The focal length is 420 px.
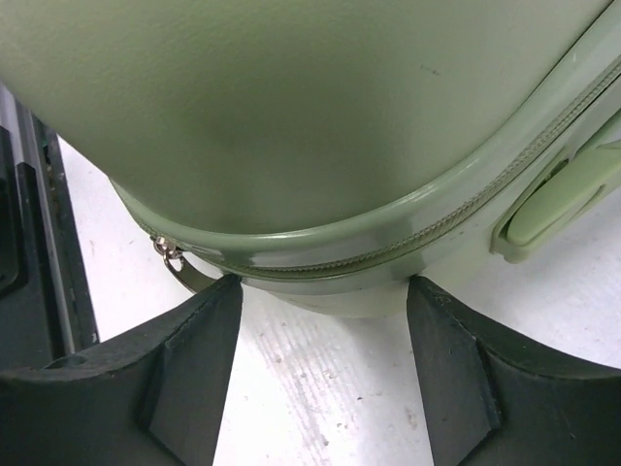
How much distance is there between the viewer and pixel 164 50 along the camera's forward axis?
68 mm

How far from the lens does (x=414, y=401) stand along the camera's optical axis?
208 millimetres

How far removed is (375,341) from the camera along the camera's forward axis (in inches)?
8.96

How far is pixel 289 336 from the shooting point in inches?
9.67

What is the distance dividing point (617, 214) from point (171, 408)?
0.23 meters

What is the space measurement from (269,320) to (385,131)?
19.1 cm

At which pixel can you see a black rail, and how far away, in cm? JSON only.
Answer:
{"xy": [43, 257], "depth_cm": 34.5}

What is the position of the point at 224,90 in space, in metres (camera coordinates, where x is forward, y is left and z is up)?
(0.073, 0.015, 0.024)

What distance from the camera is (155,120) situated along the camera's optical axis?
78 millimetres

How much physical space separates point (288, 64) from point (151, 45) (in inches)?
0.85

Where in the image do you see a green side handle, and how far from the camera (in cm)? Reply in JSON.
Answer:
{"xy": [594, 165], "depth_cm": 14.4}

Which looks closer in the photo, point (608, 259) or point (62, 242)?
point (608, 259)

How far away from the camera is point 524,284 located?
0.21 metres

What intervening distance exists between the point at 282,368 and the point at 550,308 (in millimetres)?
146

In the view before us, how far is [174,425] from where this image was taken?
0.09 m

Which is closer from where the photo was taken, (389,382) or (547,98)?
(547,98)

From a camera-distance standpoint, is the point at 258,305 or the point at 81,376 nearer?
the point at 81,376

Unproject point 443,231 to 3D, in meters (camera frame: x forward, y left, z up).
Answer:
(0.115, -0.037, 0.000)

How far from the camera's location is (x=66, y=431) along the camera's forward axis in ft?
0.18
